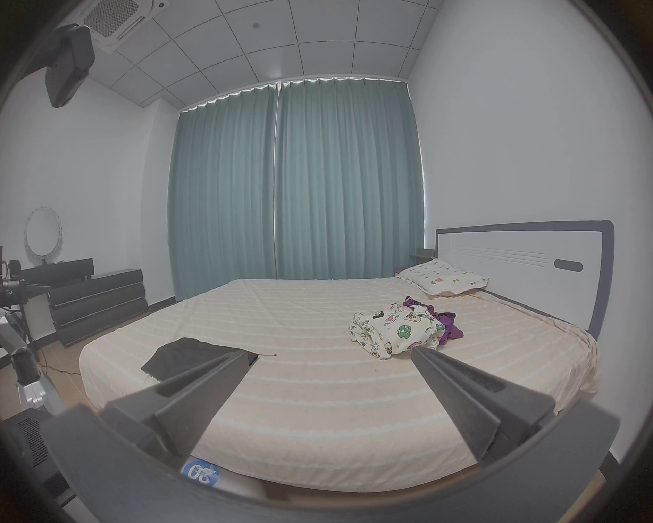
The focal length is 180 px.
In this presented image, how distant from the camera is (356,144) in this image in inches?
70.90

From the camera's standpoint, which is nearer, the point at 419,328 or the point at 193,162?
the point at 419,328

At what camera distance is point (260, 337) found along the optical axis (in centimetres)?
62.6

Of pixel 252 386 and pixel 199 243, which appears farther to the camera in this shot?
pixel 199 243

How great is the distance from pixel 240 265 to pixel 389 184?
1972 mm

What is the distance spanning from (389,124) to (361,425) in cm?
251.8

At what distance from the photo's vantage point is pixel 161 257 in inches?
74.49

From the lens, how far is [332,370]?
1.479ft

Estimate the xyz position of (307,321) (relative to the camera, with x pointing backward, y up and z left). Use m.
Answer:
(-0.772, -0.266, 0.084)

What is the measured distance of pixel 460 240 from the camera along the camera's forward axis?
3.982ft

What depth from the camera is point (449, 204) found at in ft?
4.548

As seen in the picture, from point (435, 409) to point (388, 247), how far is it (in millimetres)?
1801

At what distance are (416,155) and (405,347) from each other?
2.140 metres

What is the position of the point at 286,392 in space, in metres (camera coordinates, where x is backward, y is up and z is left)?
(-0.366, -0.313, 0.096)

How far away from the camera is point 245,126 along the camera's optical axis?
5.941 ft

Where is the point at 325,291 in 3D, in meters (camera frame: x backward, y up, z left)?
(-1.283, -0.214, 0.010)

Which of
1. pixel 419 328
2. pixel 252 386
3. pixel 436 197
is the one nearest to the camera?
pixel 252 386

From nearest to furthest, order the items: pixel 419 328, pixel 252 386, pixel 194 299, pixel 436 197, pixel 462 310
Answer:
pixel 252 386
pixel 419 328
pixel 462 310
pixel 194 299
pixel 436 197

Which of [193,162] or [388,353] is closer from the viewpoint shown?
[388,353]

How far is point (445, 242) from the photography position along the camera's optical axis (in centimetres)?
144.0

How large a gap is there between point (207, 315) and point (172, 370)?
46.9cm

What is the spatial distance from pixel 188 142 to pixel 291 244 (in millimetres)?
2161

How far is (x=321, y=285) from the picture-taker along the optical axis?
1452 millimetres
